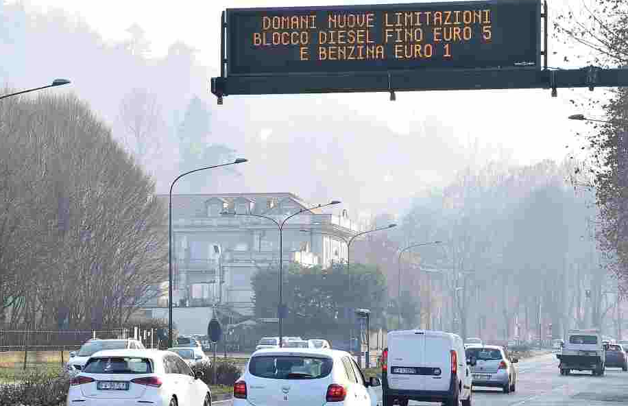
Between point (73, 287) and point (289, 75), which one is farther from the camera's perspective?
point (73, 287)

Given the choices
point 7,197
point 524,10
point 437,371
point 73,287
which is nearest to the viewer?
point 524,10

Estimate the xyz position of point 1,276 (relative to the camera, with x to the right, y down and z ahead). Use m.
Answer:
(-14.94, 3.48, 62.59)

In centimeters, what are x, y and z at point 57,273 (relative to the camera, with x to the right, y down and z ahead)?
(-1413, 391, 7242)

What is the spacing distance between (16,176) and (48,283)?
28.9ft

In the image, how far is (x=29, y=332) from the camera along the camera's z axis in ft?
223

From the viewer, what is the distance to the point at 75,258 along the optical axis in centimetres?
7500

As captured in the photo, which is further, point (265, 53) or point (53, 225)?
point (53, 225)

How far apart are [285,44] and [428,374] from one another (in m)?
12.6

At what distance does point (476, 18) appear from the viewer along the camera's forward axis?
2170 cm

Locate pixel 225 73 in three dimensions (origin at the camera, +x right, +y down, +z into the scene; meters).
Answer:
(-1.54, -2.24, 22.84)

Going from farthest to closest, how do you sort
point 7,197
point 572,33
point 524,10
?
point 7,197 > point 572,33 > point 524,10

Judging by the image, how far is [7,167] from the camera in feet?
208

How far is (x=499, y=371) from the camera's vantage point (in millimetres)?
45848

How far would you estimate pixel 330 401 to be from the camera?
61.1 feet

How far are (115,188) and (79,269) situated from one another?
5610 mm

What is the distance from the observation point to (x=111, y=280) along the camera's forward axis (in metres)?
78.6

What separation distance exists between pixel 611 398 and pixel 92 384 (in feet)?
78.8

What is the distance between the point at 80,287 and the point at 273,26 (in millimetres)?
56435

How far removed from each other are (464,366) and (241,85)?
44.7ft

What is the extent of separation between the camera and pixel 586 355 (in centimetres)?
6836

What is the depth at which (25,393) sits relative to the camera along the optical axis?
2748cm

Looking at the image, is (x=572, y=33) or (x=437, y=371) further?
(x=572, y=33)
